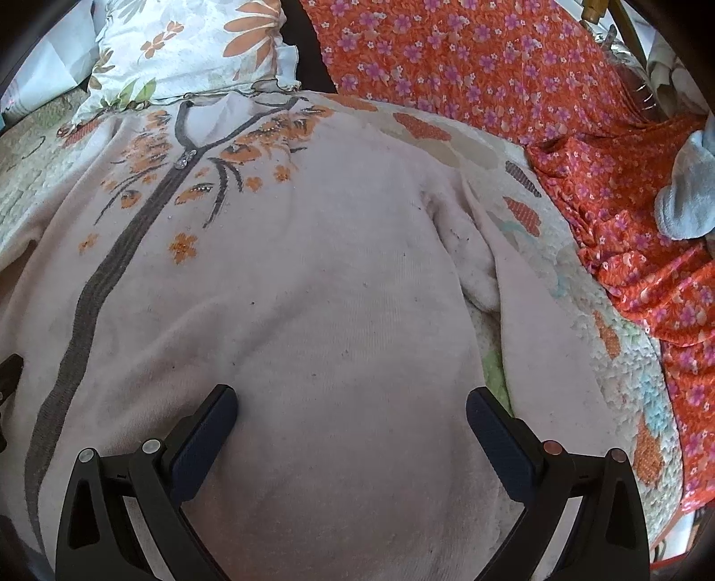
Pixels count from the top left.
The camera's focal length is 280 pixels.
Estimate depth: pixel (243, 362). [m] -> 0.106m
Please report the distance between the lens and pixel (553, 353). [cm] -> 14.9cm
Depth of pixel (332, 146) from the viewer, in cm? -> 19.3cm
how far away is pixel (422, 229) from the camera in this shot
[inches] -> 6.2in
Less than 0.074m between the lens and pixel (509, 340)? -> nope
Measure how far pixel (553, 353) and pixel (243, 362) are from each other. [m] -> 0.186m
